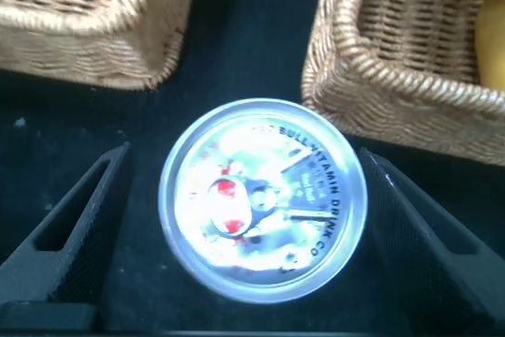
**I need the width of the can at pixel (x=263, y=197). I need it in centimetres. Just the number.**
6

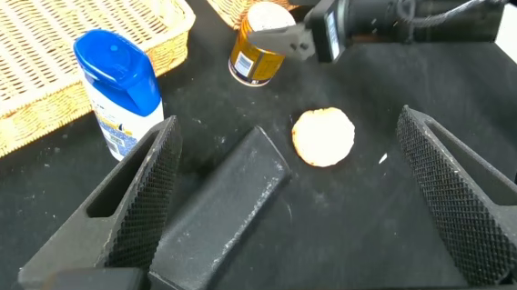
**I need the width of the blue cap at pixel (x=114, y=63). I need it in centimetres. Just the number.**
4

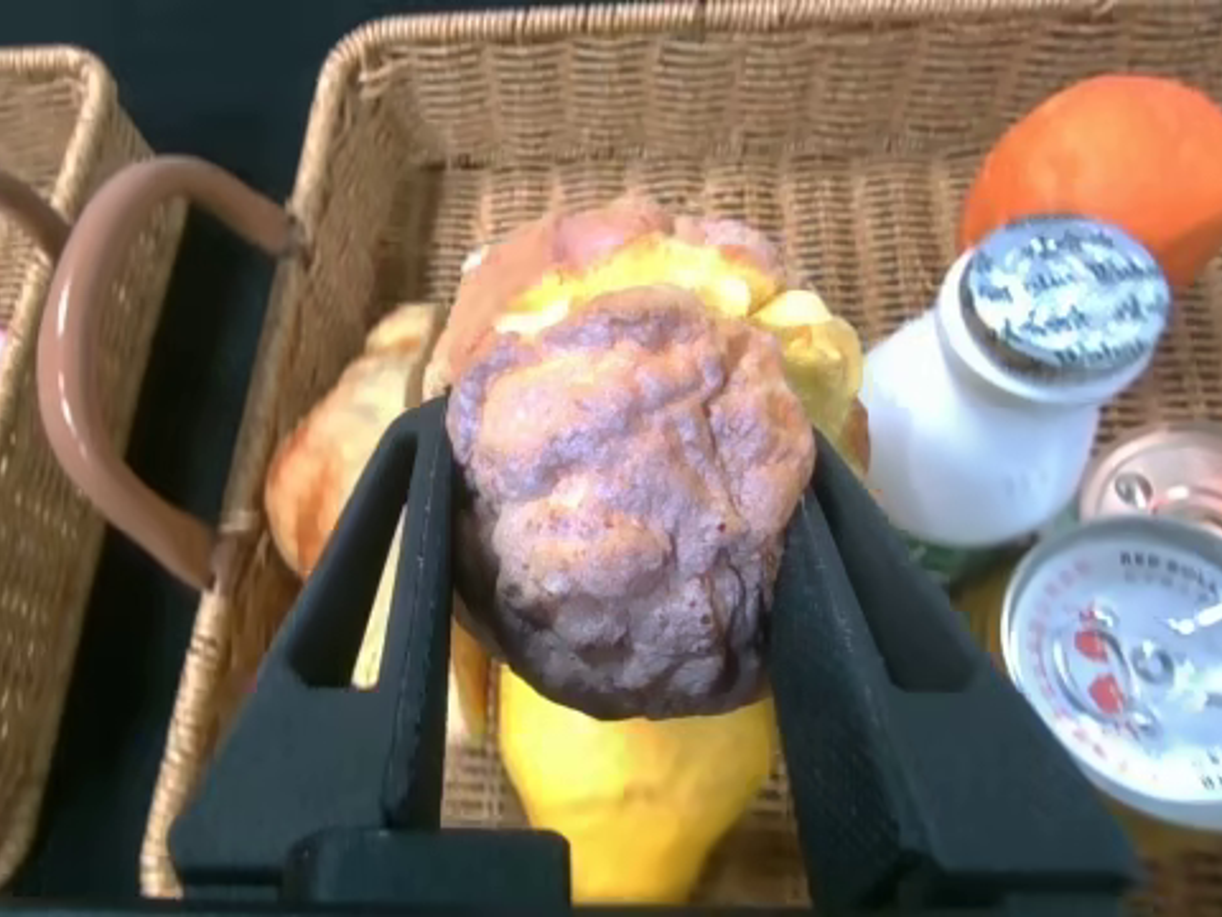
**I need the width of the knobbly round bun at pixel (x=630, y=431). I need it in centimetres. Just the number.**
4

